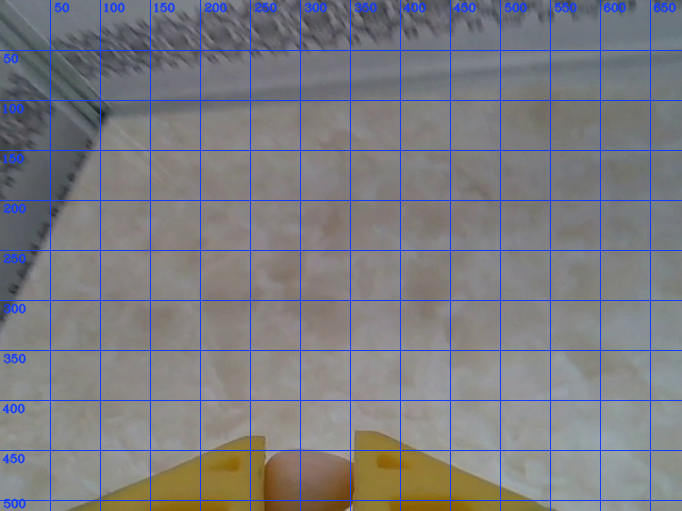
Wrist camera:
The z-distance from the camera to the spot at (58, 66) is 67.8 cm.
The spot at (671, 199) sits 39.7 cm from the camera.
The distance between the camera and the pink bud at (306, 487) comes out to 8.9 cm.
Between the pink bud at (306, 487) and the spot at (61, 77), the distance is 76.3 cm.
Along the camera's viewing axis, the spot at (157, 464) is 43.5 cm out.
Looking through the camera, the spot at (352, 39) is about 54.0 cm away.
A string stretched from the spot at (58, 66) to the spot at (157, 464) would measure 54.1 cm.
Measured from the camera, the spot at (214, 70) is 62.9 cm away.
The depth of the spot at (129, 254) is 56.8 cm.
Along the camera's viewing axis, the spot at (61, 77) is 69.2 cm out.
